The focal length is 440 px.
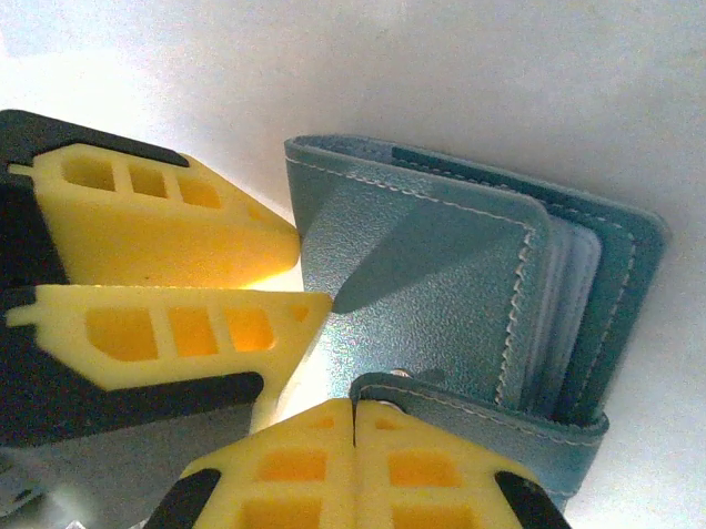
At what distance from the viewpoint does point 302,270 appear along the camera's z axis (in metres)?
0.122

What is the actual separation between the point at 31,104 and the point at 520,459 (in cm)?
29.1

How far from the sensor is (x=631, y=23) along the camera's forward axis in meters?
0.067

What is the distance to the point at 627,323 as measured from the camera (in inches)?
2.88

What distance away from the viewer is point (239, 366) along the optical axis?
77 mm

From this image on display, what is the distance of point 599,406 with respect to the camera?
81 millimetres

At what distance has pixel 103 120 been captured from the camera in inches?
7.58

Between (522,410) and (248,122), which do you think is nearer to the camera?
(522,410)

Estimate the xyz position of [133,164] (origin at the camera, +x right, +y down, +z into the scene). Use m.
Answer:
(-0.051, -0.023, 0.101)

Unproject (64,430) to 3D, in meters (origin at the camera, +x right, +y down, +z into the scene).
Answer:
(-0.037, 0.021, 0.055)

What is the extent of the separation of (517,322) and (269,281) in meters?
0.080

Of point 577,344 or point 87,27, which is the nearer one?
point 577,344

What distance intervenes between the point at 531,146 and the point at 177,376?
0.076m

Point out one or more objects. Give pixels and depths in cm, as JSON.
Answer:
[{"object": "strap", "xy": [486, 426], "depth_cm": 8.5}]

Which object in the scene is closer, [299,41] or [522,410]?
[522,410]

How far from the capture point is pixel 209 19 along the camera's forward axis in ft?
0.408

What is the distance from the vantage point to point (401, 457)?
70 mm

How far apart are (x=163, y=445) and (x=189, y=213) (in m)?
0.052
